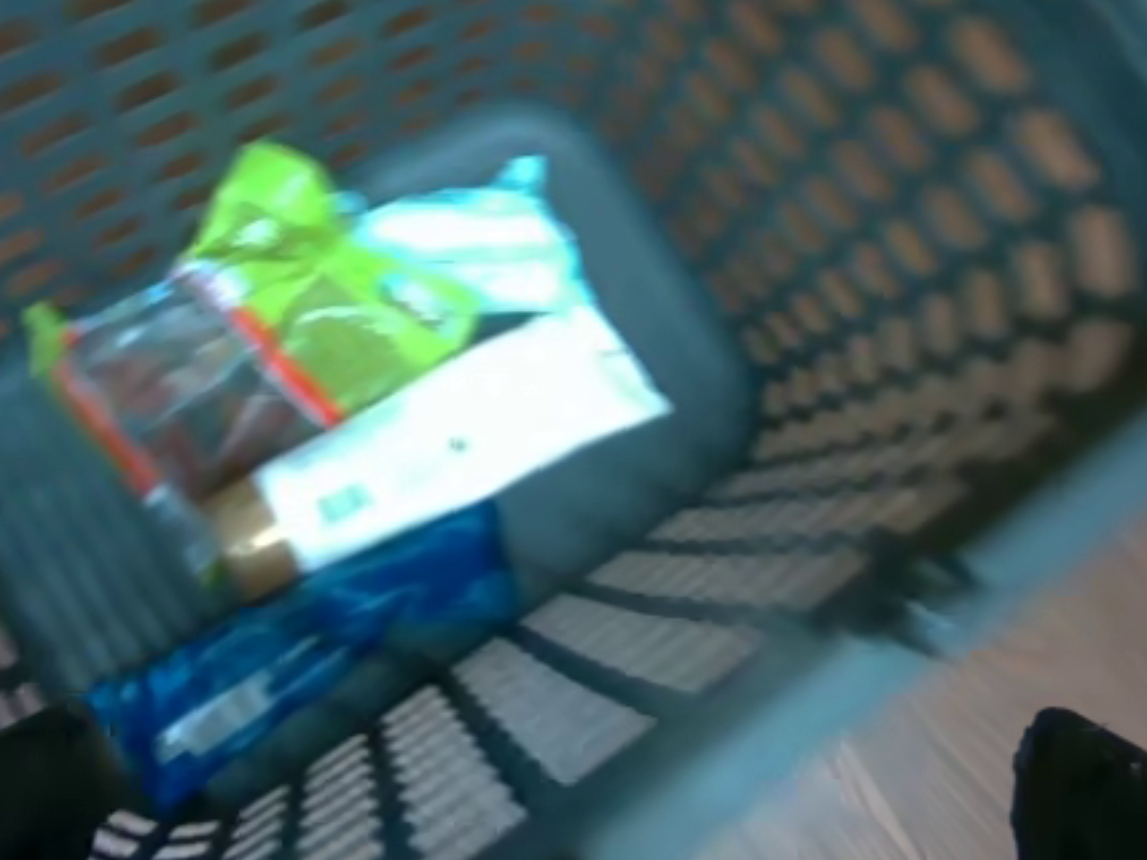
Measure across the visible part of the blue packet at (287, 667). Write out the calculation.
Actual span ~ 17.7 cm
Edge pixels: (123, 752), (503, 557)
Apparent span = sqrt((503 - 123)**2 + (752 - 557)**2) = 427 px
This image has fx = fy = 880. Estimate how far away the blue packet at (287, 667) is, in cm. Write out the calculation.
Depth = focal length * actual span / apparent span = 880 * 17.7 / 427 = 36.5 cm
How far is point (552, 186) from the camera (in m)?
0.45
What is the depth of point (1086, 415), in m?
0.22
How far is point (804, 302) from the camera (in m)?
0.38
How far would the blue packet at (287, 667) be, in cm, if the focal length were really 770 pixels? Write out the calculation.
Depth = focal length * actual span / apparent span = 770 * 17.7 / 427 = 31.9 cm
